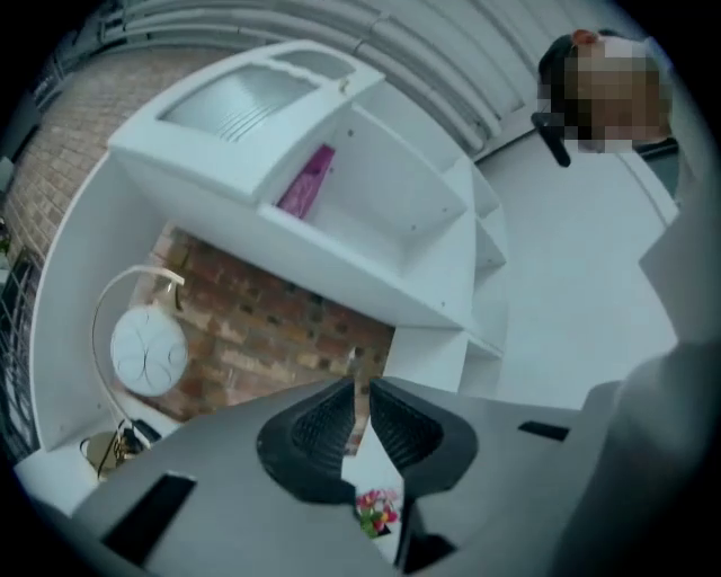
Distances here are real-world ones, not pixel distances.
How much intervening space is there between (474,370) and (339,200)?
71.0cm

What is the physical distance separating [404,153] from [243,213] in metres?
0.369

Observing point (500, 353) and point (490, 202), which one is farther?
point (490, 202)

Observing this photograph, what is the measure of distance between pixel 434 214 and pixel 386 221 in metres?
0.162

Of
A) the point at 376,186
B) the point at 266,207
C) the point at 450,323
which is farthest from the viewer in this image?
the point at 376,186

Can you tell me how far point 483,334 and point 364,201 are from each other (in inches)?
20.17

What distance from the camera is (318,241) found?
0.637ft

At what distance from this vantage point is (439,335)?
1.208 feet

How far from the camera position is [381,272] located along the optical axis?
0.231m

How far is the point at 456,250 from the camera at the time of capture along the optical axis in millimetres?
398

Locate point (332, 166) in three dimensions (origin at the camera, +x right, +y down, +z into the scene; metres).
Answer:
(-0.076, -0.350, 0.416)

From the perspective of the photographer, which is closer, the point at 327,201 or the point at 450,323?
the point at 450,323

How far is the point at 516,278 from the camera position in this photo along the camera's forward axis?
2.034ft

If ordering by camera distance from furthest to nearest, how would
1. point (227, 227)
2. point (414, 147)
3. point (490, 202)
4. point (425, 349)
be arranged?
point (490, 202), point (414, 147), point (425, 349), point (227, 227)

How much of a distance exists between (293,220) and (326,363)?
1.434 feet

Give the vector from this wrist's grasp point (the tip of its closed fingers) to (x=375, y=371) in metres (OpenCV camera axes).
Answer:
(0.048, 0.237, 0.459)

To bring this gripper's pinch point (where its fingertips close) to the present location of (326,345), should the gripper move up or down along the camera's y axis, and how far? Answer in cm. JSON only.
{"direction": "down", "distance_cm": 11.7}

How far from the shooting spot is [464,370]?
0.506 m

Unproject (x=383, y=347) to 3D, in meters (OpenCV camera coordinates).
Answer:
(0.086, 0.210, 0.595)

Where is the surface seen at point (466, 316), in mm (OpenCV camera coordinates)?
(227, 56, 324)

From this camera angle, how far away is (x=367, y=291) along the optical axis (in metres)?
0.293

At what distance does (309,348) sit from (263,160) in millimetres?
458

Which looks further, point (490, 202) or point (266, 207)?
point (490, 202)

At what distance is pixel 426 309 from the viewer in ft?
0.929

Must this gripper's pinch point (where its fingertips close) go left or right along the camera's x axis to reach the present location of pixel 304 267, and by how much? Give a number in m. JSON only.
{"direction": "left", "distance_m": 0.102}

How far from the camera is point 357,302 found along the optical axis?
1.287 ft

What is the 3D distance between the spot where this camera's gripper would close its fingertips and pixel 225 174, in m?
0.236
